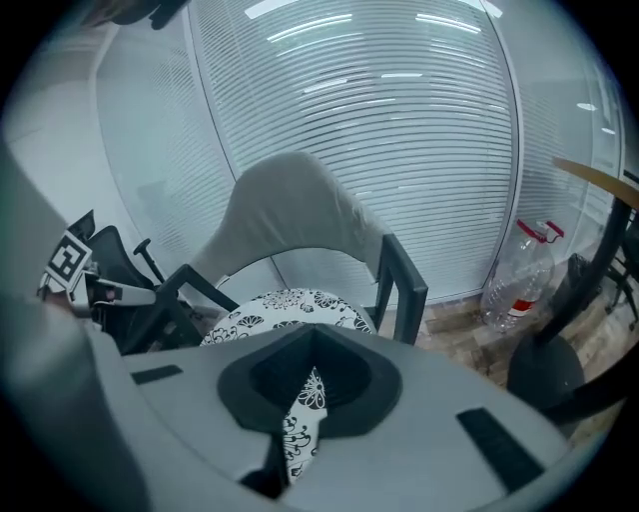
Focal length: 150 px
Question: I need to know: is point (x=225, y=268) nearer the camera than point (x=458, y=260) is? (yes/no)
Answer: yes

Question: What distance is point (x=269, y=164) from the camera at?
Answer: about 36 centimeters

Question: Is point (x=286, y=128) farther from the camera than point (x=194, y=190), or is it the other way around?
Answer: point (x=194, y=190)

Question: Estimate depth: point (x=357, y=247).
Answer: about 31 centimeters

Question: What is the distance between the camera and point (x=363, y=166)?
Answer: about 43 centimeters

Question: Taking depth into account, what's the distance between point (x=458, y=260) and point (x=286, y=128)?
Answer: about 88 centimeters

